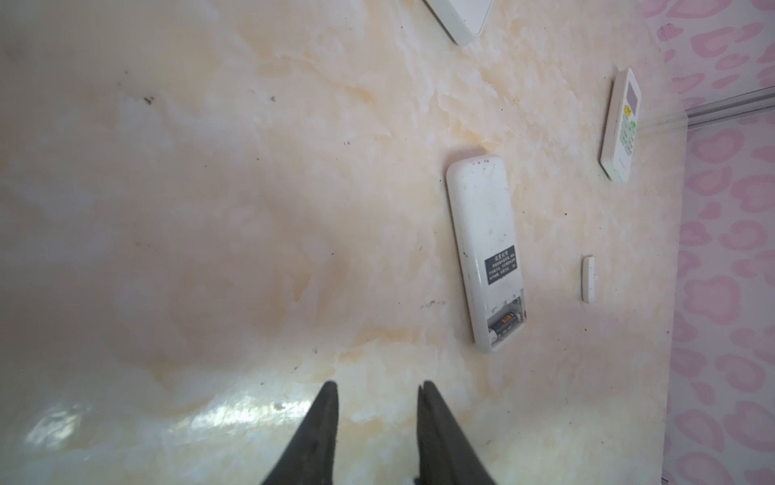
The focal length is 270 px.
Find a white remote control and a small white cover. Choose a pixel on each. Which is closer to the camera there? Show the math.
White remote control: at (482, 235), depth ≈ 18.5 cm
Small white cover: at (588, 279), depth ≈ 30.9 cm
Comparison: 18.5 < 30.9
Closer to the camera: white remote control
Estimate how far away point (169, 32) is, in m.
0.11
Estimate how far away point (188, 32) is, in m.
0.11
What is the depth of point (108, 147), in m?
0.10
